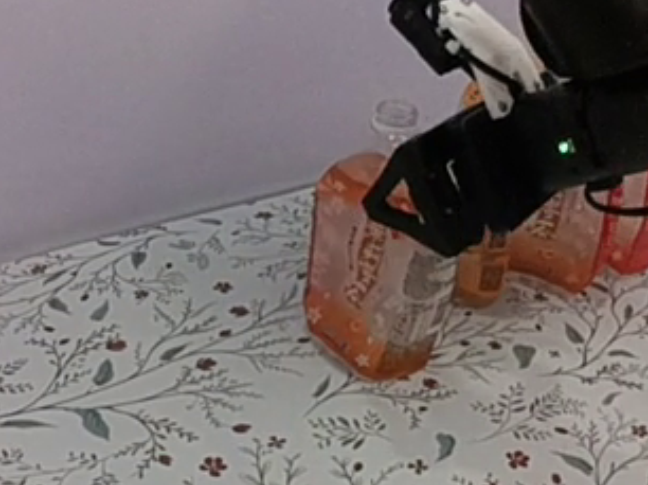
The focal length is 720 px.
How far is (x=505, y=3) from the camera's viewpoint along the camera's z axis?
0.941m

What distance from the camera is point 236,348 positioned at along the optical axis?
0.544 meters

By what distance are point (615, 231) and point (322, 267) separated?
0.275 metres

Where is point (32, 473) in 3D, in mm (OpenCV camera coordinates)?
(-183, 144, 412)

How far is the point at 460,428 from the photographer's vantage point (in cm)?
47.5

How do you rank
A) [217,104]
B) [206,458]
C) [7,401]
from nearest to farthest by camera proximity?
1. [206,458]
2. [7,401]
3. [217,104]

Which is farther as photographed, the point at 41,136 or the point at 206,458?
the point at 41,136

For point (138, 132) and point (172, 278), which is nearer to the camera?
point (172, 278)

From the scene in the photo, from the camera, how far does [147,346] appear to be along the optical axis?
0.538 m

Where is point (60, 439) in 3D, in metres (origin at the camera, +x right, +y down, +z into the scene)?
(-0.174, 0.129, 0.441)

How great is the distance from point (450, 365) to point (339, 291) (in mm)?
105

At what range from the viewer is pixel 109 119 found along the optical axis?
67.1cm

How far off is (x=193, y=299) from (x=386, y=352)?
18.7 cm

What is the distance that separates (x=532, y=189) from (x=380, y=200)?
9.3 cm

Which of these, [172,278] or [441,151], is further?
[172,278]

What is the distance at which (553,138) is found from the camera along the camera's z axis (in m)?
0.355

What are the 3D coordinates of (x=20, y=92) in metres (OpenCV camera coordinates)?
(-0.273, -0.138, 0.604)

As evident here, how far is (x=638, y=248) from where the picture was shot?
2.127 ft

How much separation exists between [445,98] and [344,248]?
504mm

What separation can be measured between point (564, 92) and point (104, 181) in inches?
19.06

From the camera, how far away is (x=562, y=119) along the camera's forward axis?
34.8 cm

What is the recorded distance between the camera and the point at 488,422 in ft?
1.582

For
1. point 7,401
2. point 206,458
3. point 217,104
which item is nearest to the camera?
point 206,458
